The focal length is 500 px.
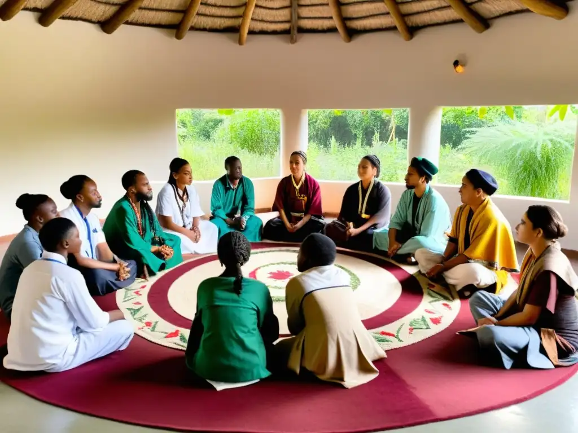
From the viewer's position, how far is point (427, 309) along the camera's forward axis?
426 centimetres

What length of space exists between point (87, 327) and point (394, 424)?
1920 millimetres

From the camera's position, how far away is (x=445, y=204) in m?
5.45

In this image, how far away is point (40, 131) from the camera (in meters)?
6.88

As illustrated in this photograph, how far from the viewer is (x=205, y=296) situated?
2.91 meters

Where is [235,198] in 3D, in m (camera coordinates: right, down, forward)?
(-0.70, -0.24, 6.53)

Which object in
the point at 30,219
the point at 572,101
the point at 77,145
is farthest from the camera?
the point at 77,145

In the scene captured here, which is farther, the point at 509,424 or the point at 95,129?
the point at 95,129

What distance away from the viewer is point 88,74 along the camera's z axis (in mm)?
7180

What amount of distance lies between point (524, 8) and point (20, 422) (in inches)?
262

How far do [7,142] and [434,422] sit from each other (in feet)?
20.7

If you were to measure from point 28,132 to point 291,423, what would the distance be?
5.87 meters

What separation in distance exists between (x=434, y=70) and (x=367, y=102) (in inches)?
43.3

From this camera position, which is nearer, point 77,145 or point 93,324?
point 93,324

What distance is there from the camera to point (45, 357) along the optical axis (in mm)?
3041

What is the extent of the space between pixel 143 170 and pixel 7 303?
172 inches

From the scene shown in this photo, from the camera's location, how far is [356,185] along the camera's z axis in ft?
20.5

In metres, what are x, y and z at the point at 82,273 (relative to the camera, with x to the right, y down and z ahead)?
(-1.80, 0.50, 4.36)

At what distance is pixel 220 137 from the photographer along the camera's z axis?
349 inches

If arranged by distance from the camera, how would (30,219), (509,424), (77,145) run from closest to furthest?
(509,424)
(30,219)
(77,145)

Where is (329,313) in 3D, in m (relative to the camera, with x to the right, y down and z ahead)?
(0.24, 0.57, 2.91)

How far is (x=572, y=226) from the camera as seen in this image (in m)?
6.19
